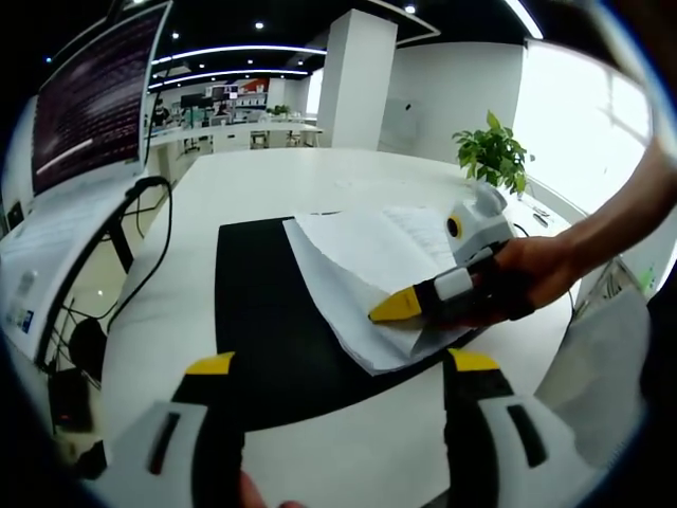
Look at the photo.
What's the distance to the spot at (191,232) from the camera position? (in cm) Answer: Somewhere near 32.2 cm.
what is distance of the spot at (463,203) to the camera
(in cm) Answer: Maybe 21.2 cm.
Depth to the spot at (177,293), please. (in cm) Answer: Looks like 21.5 cm.
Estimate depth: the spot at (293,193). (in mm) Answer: 494 mm.
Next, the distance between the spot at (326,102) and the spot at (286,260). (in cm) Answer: It comes to 306.6 cm.
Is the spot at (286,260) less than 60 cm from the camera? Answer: yes
